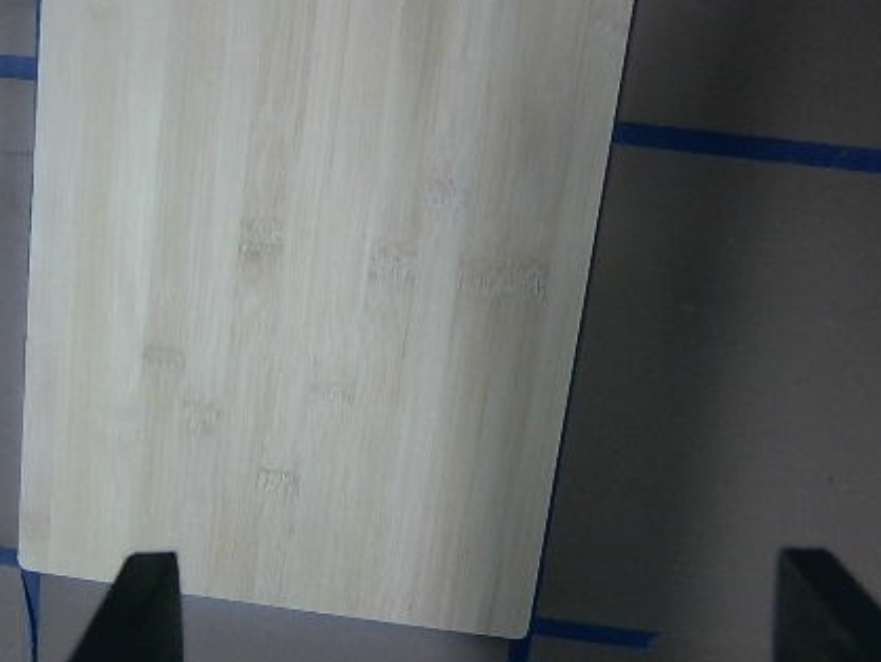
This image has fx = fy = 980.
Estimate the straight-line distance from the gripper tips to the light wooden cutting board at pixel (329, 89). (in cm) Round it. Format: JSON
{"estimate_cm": 28}
